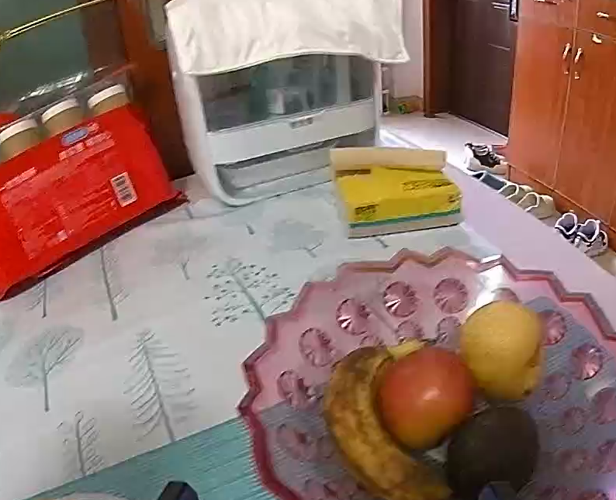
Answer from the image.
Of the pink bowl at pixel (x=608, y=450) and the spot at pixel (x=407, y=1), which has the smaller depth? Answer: pink bowl at pixel (x=608, y=450)
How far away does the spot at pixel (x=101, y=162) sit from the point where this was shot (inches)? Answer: 22.8
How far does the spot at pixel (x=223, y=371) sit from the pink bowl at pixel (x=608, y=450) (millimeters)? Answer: 307
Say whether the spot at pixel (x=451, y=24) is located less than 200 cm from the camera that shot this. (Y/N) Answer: N
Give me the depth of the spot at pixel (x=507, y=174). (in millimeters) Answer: 2309
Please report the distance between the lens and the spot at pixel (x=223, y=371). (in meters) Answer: 0.390
